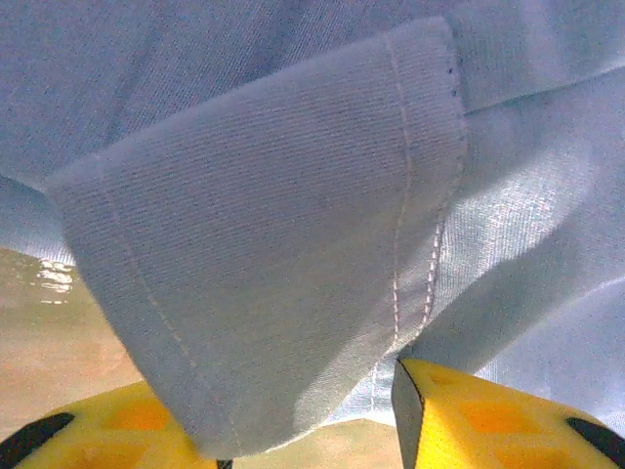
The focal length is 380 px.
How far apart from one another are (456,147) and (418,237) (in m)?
0.021

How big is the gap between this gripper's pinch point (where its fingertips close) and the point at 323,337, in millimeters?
17

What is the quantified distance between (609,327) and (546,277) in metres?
0.039

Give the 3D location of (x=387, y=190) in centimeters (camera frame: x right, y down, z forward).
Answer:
(1.5, -0.9, 7.7)

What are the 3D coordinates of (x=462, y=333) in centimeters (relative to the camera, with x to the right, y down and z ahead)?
(4.1, 2.7, 10.5)

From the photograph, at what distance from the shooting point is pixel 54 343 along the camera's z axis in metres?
0.097

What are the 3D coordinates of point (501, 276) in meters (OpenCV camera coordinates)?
(0.051, 0.011, 0.103)

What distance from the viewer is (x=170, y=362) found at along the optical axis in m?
0.067

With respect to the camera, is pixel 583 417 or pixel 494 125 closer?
pixel 583 417

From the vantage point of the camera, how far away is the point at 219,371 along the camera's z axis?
0.070 metres

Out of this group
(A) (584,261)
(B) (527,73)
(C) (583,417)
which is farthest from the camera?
(A) (584,261)

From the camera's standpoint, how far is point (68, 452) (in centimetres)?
5.6

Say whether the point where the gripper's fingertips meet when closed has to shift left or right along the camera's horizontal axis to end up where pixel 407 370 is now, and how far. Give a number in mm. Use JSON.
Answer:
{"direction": "right", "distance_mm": 20}

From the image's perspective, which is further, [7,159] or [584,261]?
[584,261]

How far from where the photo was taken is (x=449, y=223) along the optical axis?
9.0 centimetres

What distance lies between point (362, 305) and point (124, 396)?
0.165ft

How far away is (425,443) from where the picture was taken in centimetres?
7.3

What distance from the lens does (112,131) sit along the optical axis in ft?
0.262

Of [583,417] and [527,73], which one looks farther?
[527,73]

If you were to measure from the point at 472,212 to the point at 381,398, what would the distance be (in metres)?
0.058

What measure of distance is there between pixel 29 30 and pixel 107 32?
0.013m

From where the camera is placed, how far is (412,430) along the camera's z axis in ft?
0.266

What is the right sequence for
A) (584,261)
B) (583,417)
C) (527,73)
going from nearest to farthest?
(583,417) < (527,73) < (584,261)

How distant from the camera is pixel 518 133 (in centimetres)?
8.9

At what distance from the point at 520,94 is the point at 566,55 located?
0.014 meters

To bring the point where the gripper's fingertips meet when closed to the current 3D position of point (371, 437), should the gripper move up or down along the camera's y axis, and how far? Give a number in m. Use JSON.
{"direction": "down", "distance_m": 0.049}

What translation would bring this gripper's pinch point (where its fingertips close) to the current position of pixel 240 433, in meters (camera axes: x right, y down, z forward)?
(-0.015, 0.009, -0.021)
